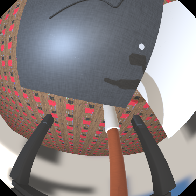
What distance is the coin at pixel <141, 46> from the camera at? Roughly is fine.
20 cm

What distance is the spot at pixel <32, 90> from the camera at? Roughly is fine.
105 cm

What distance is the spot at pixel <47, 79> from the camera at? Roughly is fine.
27 cm

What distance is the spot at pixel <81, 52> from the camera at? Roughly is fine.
22 cm

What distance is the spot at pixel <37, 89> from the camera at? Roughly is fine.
29 cm

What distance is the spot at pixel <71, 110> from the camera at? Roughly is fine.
132 cm

